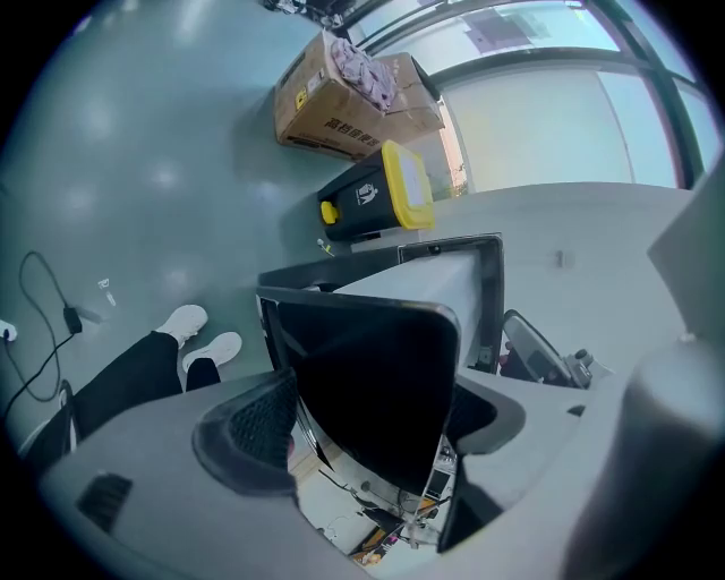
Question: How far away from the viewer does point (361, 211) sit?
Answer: Around 759 mm.

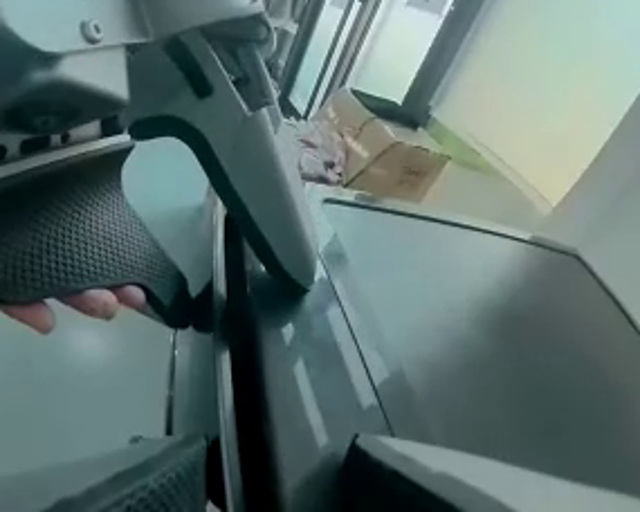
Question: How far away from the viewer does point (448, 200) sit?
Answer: Around 1419 mm.

